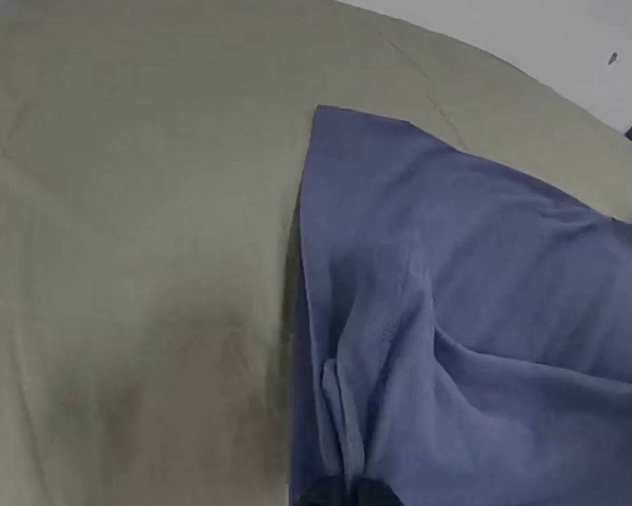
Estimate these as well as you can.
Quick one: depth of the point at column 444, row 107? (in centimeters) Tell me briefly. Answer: I'd estimate 46.6 cm.
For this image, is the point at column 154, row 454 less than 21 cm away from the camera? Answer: yes
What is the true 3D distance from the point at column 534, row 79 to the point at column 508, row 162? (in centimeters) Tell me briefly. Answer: ~72.9 cm
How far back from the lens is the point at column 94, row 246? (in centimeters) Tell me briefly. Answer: I'd estimate 20.9 cm.
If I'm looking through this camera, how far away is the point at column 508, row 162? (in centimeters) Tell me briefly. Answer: Estimated at 40.8 cm.
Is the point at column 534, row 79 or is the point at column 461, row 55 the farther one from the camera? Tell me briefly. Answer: The point at column 534, row 79, I'd say.
